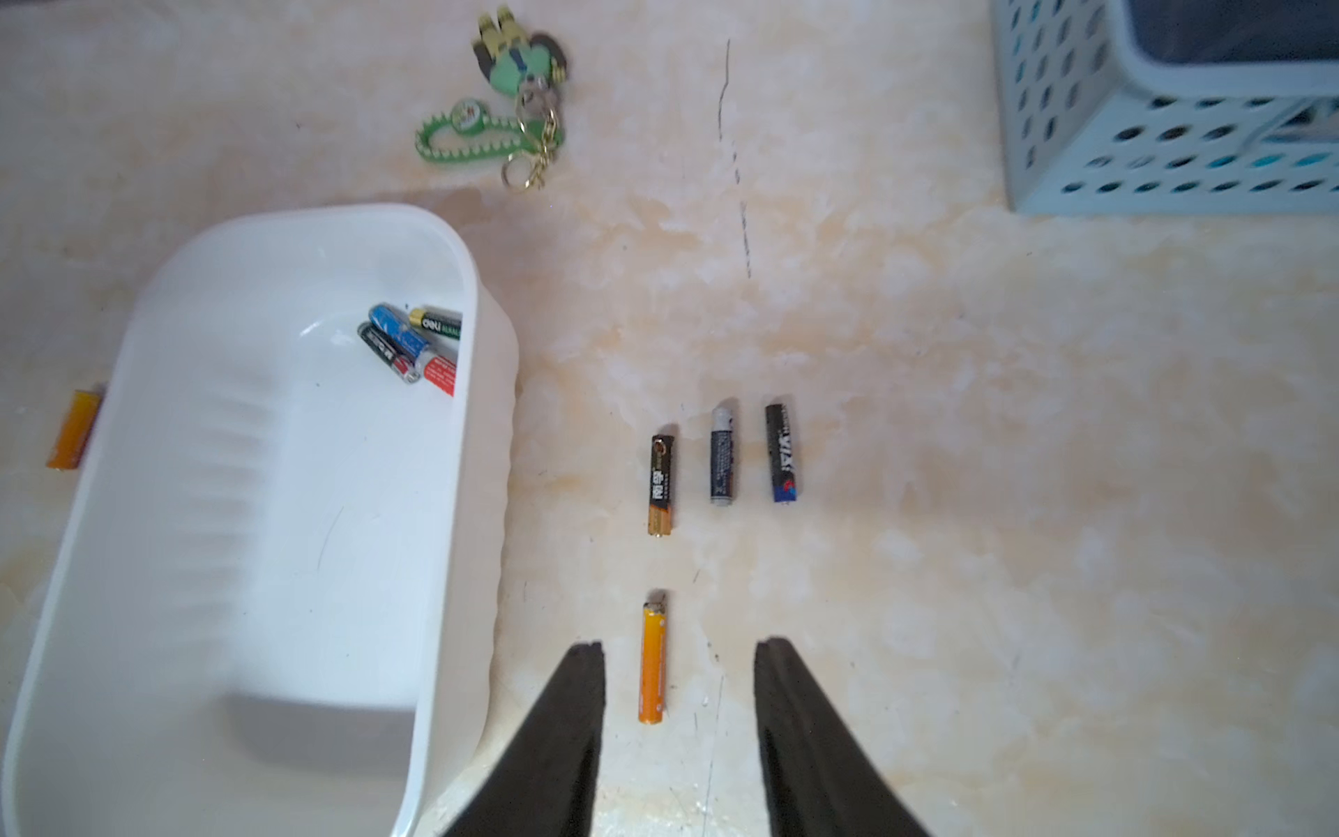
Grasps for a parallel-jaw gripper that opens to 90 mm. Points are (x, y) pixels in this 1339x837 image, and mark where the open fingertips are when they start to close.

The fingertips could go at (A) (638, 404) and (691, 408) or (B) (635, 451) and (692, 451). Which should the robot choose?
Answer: B

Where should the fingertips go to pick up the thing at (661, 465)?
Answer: [[630, 486], [692, 486]]

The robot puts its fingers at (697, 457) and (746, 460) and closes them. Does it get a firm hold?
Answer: Yes

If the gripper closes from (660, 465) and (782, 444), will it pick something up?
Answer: No

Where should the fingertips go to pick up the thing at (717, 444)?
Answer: [[693, 467], [749, 455]]

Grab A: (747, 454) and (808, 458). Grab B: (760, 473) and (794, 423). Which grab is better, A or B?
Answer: A

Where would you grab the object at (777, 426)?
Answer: [[763, 388], [793, 526]]

